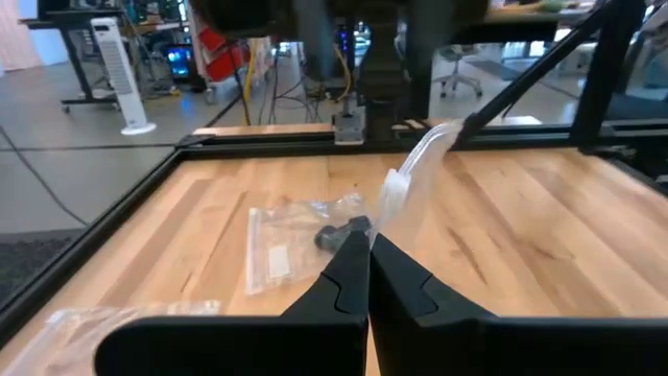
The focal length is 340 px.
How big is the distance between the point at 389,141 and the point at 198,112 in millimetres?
3362

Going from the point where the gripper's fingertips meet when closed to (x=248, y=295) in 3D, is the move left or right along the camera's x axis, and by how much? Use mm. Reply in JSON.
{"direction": "left", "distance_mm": 95}

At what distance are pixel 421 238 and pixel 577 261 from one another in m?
0.160

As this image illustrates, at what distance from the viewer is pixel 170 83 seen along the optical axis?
3.749m

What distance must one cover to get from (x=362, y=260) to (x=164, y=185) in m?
0.529

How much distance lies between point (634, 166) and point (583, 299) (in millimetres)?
446

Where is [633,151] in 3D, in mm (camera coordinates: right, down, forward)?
(521, -69, 589)

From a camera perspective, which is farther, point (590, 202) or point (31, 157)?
point (31, 157)

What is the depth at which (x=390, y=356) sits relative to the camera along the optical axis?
74 millimetres

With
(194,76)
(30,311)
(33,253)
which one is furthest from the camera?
(194,76)

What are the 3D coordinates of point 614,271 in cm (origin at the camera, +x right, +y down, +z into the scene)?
(27.7, 8.0, 33.4)

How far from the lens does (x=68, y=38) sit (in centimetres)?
322.7

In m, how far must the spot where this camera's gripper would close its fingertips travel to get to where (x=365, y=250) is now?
0.020

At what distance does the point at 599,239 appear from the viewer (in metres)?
0.377

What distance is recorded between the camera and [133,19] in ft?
11.639

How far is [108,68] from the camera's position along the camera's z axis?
2671 millimetres

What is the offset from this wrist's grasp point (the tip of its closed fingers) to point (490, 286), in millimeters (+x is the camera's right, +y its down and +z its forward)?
(137, 73, 214)

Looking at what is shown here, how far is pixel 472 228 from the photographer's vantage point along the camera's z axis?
40.5 centimetres

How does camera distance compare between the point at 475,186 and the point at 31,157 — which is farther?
the point at 31,157

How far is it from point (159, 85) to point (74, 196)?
208.8 centimetres

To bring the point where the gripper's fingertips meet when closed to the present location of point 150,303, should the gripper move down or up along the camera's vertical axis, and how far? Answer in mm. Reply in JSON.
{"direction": "down", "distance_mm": 87}

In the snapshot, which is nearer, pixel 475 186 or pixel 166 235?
pixel 166 235

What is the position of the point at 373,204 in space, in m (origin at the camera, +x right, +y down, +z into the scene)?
(0.049, 0.018, 0.461)

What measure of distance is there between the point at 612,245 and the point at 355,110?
19.97 inches

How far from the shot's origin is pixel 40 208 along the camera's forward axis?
1.922m

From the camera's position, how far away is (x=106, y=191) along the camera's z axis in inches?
81.59

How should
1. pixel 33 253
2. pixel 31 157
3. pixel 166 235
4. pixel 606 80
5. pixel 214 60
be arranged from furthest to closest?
pixel 214 60 > pixel 31 157 > pixel 33 253 > pixel 606 80 > pixel 166 235
